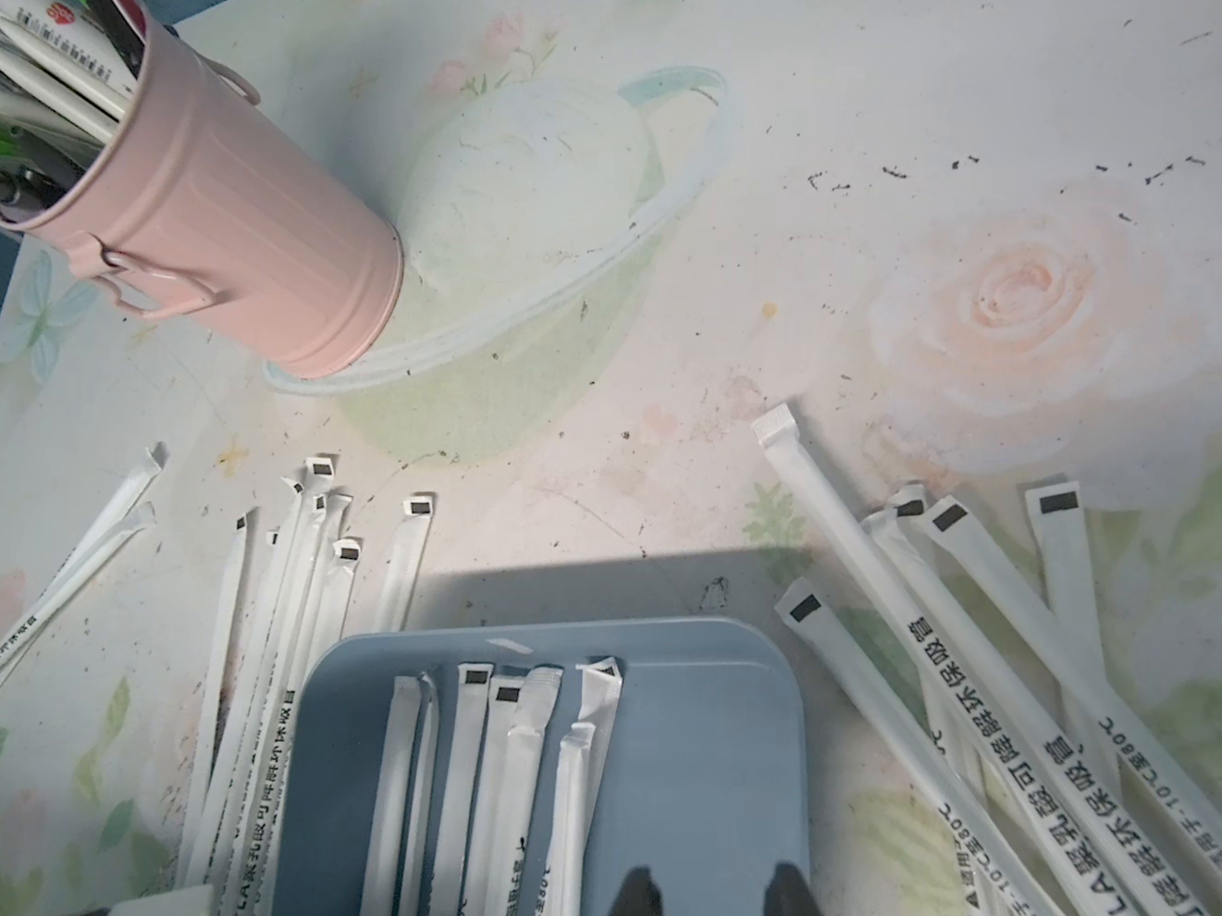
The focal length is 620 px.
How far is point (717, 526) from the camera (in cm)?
23.8
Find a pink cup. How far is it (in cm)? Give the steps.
Position in the image: (203, 216)
Opposite edges: (170, 317), (290, 140)
Size in the image = sqrt((290 - 170)^2 + (317 - 140)^2) = 214 px
Physical size ≈ 8.8 cm
Depth = focal length * physical size / size in the image = 620 * 8.8 / 214 = 25.5 cm
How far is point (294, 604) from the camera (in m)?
0.296
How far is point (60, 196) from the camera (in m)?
0.239
